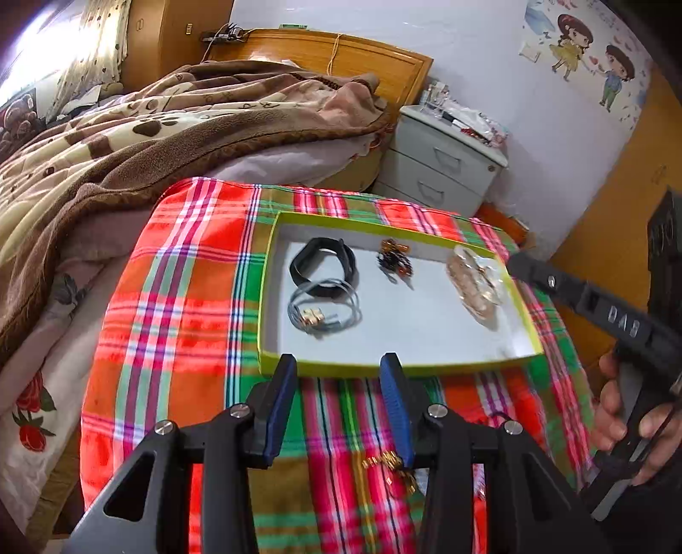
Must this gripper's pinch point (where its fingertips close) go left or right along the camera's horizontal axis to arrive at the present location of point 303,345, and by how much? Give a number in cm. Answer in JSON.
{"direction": "left", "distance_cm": 2.5}

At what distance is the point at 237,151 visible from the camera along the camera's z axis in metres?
0.389

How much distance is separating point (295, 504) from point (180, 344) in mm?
137

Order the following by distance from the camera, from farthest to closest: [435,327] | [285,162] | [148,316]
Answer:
[285,162]
[435,327]
[148,316]

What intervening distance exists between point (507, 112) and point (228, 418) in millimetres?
1436

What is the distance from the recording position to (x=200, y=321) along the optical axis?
184 mm

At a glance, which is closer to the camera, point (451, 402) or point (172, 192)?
point (451, 402)

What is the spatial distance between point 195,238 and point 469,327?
0.290 meters

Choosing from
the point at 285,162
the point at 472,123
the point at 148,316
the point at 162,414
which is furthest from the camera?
the point at 472,123

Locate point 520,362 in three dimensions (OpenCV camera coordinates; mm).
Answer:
(185, 69, 211)

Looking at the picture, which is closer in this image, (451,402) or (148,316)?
(148,316)

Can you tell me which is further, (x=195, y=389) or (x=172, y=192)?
(x=172, y=192)

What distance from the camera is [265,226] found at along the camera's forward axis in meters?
0.262

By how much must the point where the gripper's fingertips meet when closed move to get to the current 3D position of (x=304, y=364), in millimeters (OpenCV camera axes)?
(-19, 9, 25)

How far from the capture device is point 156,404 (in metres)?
0.135

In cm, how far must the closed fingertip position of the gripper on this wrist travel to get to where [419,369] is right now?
7.9

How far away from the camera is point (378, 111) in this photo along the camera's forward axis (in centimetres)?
70.9

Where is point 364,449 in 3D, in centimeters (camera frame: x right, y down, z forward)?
(1.8, 10.7, 15.6)

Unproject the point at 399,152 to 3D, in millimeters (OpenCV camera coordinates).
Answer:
(215, -487, 800)

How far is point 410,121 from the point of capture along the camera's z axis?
70.6 centimetres

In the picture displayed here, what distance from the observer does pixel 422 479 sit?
0.142 meters

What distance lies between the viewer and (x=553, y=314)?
31.2 cm

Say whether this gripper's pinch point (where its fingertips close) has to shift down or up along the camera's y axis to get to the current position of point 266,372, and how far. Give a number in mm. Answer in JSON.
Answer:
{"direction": "down", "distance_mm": 19}

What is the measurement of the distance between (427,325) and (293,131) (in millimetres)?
478

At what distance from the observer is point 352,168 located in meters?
0.731

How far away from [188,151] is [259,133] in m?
0.153

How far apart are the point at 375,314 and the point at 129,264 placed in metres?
0.243
